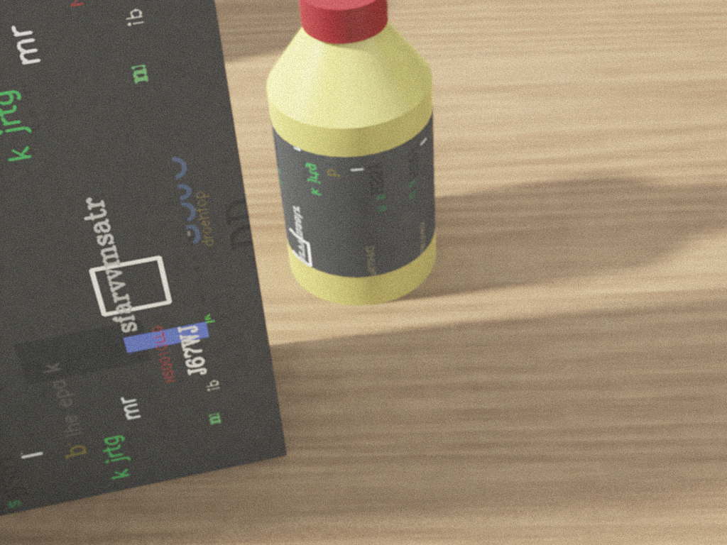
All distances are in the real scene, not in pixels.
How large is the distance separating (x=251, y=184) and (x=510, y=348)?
0.15 m

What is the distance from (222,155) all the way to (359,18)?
98mm

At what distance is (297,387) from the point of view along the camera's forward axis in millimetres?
430

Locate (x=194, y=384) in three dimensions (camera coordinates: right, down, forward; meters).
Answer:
(-0.053, 0.035, 0.373)

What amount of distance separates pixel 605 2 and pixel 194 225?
357mm

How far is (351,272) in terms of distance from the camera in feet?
1.47

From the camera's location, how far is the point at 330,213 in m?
0.43

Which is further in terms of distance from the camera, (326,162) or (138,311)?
(326,162)

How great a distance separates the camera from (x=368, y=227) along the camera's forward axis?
1.419 feet

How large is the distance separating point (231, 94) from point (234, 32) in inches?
2.24

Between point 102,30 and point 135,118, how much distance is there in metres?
0.03

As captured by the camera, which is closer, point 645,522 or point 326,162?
point 645,522

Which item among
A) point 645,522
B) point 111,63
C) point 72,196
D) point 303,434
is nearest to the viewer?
point 111,63

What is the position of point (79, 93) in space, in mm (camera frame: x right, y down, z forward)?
(-71, -45, 296)

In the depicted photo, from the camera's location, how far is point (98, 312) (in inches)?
13.57

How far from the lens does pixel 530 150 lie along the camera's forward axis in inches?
20.71

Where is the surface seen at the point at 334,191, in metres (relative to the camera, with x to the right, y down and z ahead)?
(-0.011, -0.029, 0.422)

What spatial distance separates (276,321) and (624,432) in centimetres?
13.8

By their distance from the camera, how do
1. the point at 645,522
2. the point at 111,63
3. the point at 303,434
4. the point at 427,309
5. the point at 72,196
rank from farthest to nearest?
the point at 427,309 > the point at 303,434 > the point at 645,522 > the point at 72,196 > the point at 111,63

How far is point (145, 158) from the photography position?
31.3 cm

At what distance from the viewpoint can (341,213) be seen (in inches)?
16.86

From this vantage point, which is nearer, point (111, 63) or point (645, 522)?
point (111, 63)

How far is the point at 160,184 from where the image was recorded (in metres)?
0.32
